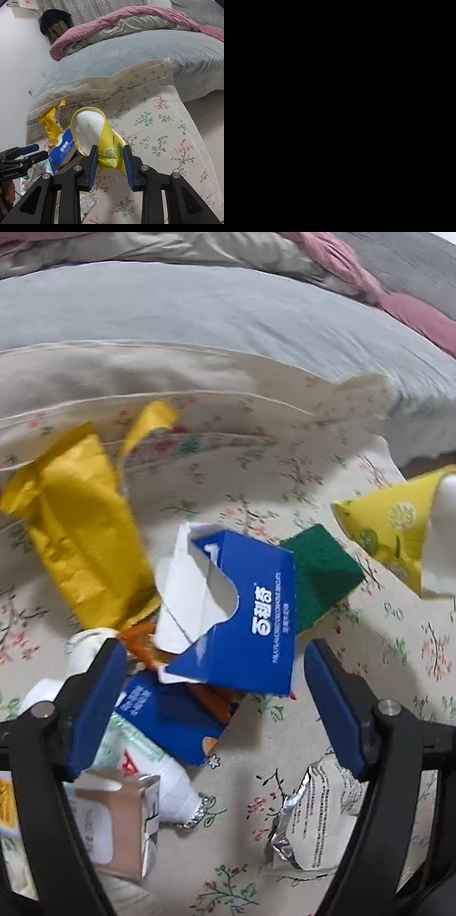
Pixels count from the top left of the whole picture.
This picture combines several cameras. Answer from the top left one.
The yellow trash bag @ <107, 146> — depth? Along the camera's viewing axis, the yellow trash bag @ <107, 146> is 11.1 cm out.
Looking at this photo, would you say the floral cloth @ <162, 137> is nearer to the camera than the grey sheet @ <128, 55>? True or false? True.
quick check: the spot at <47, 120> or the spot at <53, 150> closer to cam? Comparing the spot at <47, 120> with the spot at <53, 150>, the nearer to the camera is the spot at <53, 150>.
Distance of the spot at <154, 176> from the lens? The spot at <154, 176> sits 6.0 cm from the camera.
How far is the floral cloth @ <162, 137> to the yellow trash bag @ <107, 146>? The floral cloth @ <162, 137> and the yellow trash bag @ <107, 146> are 16.4 cm apart.
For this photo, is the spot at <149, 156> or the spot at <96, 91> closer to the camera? Weighing the spot at <149, 156> against the spot at <96, 91> for camera distance, the nearer is the spot at <149, 156>.
